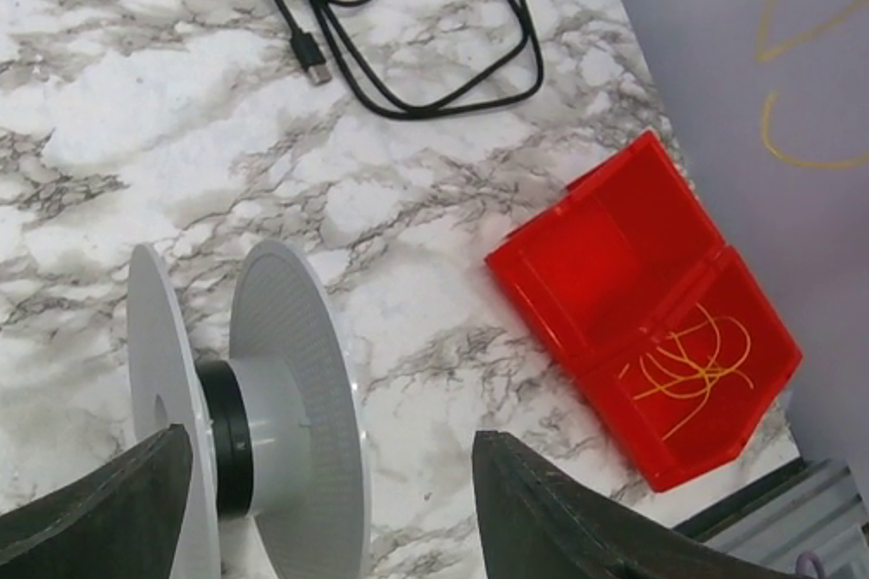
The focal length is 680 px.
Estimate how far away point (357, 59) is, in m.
0.539
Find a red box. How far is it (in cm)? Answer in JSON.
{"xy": [623, 273], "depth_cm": 62.2}
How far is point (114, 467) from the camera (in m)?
0.113
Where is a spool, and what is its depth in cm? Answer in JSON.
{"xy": [269, 414], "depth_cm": 31.7}
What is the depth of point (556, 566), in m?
0.092
